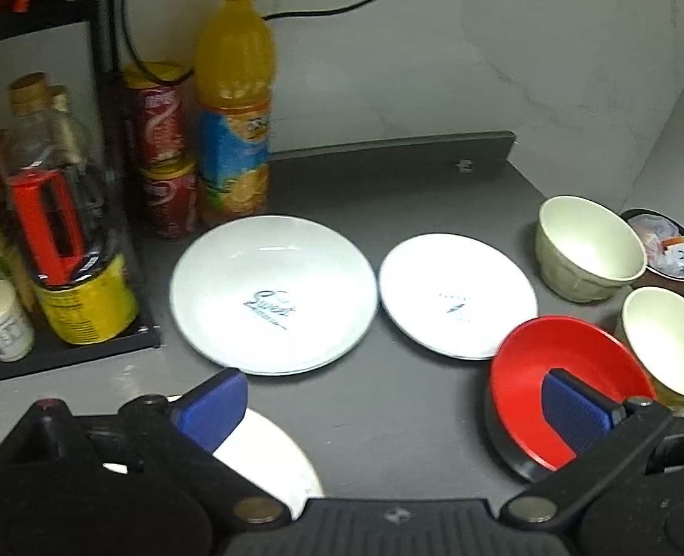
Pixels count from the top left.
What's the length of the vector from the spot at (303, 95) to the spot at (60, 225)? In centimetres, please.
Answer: about 31.5 cm
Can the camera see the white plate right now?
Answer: yes
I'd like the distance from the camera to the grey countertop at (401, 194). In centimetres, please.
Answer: about 60.8 cm
